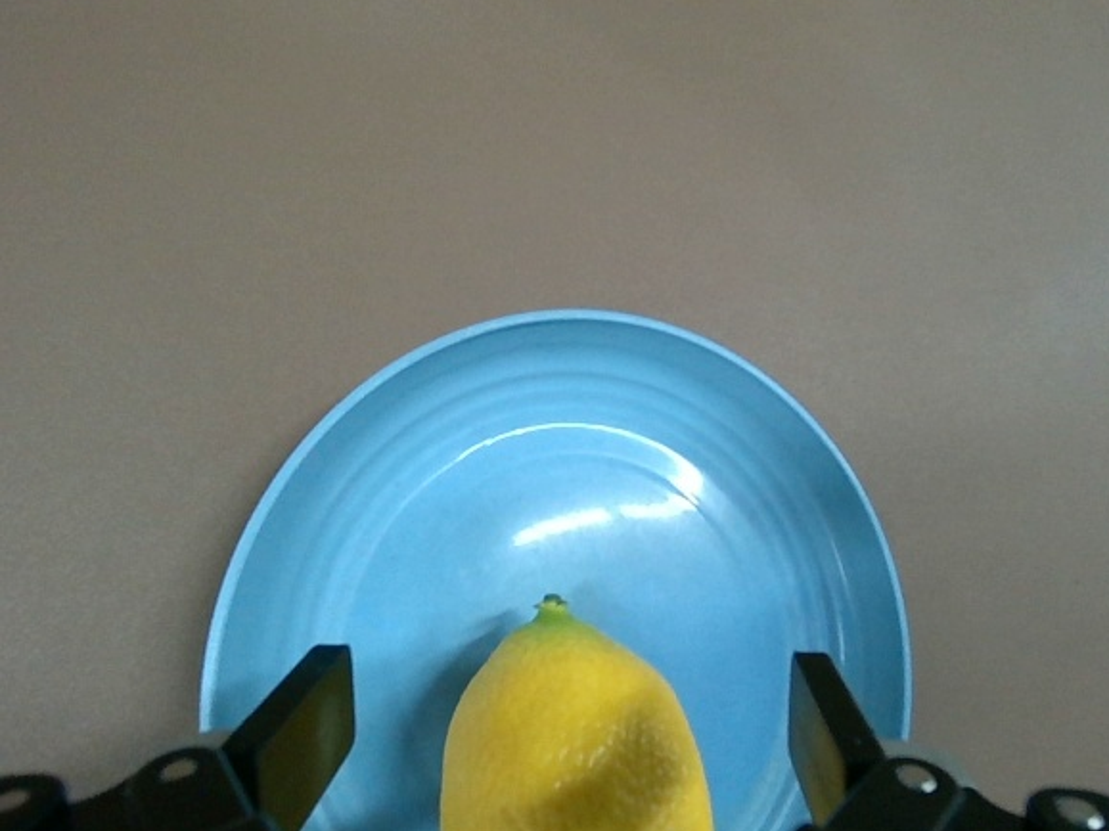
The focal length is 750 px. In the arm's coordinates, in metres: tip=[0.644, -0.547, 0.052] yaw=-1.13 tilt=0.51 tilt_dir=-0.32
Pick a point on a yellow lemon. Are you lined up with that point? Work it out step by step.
Yellow lemon: pixel (575, 743)
Where the gripper would land: (572, 687)
Gap right in the image ≈ -0.004 m
Gap up in the image ≈ -0.009 m
Image right, in the arm's axes = (cos(yaw), sin(yaw)) = (cos(-1.13), sin(-1.13)) = (0.427, -0.904)
Image up, in the arm's axes = (-sin(yaw), cos(yaw)) = (0.904, 0.427)
Move = gap right × image right + gap up × image up = -0.004 × (0.427, -0.904) + (-0.009) × (0.904, 0.427) = (-0.010, 0.000) m
Target = tip + move = (0.644, -0.547) + (-0.010, 0.000) = (0.634, -0.547) m
Distance to move = √((-0.010)² + 0.000²) = 0.010 m
Lined up (within 0.02 m)? 0.010 < 0.02, so yes
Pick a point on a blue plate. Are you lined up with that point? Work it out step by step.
Blue plate: pixel (403, 494)
Where the gripper would land: (572, 687)
Gap right in the image ≈ -0.036 m
Gap up in the image ≈ 0.049 m
Image right, in the arm's axes = (cos(yaw), sin(yaw)) = (cos(-1.13), sin(-1.13)) = (0.427, -0.904)
Image up, in the arm's axes = (-sin(yaw), cos(yaw)) = (0.904, 0.427)
Move = gap right × image right + gap up × image up = -0.036 × (0.427, -0.904) + 0.049 × (0.904, 0.427) = (0.029, 0.053) m
Target = tip + move = (0.644, -0.547) + (0.029, 0.053) = (0.673, -0.494) m
Distance to move = √(0.029² + 0.053²) = 0.060 m
Lined up (within 0.02 m)? 0.060 ≥ 0.02, so no
